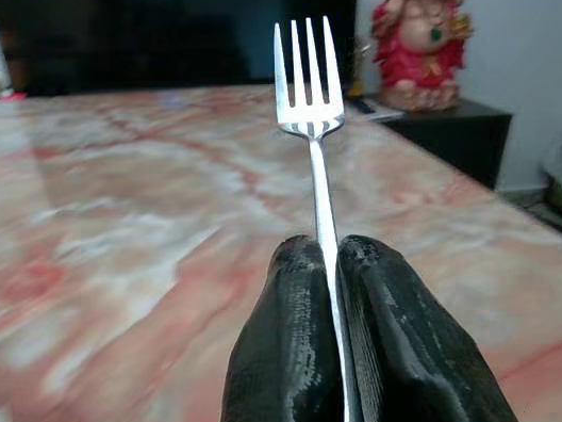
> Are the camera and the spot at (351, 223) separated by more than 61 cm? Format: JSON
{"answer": false}
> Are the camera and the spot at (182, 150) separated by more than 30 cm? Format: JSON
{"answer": true}
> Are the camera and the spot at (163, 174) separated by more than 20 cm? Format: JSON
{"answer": true}
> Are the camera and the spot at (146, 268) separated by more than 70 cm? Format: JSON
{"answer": false}
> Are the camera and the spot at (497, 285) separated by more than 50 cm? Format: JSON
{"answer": false}
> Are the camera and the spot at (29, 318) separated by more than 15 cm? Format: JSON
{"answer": true}
